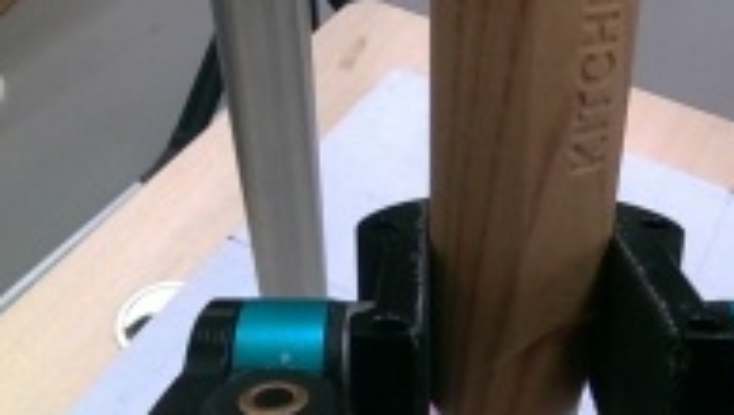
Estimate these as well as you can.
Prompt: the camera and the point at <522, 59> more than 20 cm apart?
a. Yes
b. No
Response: b. No

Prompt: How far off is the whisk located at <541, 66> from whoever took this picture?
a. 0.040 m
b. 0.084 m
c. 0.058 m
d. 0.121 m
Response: b. 0.084 m

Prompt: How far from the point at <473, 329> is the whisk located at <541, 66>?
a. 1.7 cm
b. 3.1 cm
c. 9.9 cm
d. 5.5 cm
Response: b. 3.1 cm

